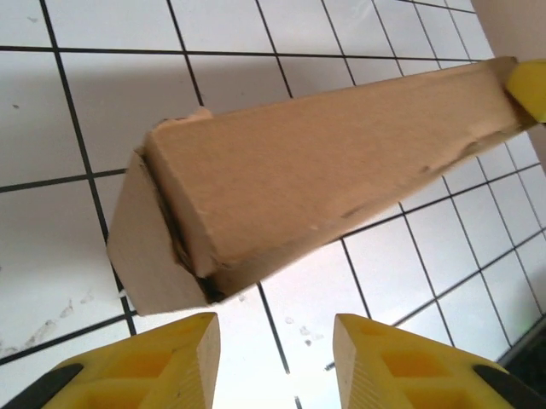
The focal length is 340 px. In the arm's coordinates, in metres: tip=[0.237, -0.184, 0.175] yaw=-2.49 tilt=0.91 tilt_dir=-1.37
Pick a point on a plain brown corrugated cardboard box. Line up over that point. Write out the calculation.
Plain brown corrugated cardboard box: at (316, 170)
Spot straight below the gripper: (155, 324)
Gap right in the picture ≈ 0.015 m
Gap up in the picture ≈ 0.051 m
Picture right, in the arm's axes = (cos(yaw), sin(yaw)) = (cos(-2.49), sin(-2.49)) = (-0.795, -0.606)
Picture up, in the arm's axes = (-sin(yaw), cos(yaw)) = (0.606, -0.795)
Move = gap right × picture right + gap up × picture up = 0.015 × (-0.795, -0.606) + 0.051 × (0.606, -0.795) = (0.019, -0.050) m
Target = tip + move = (0.237, -0.184) + (0.019, -0.050) = (0.256, -0.234) m
Distance to move = √(0.019² + (-0.050)²) = 0.053 m
Lined up before the move (within 0.02 m)? 0.053 ≥ 0.02, so no
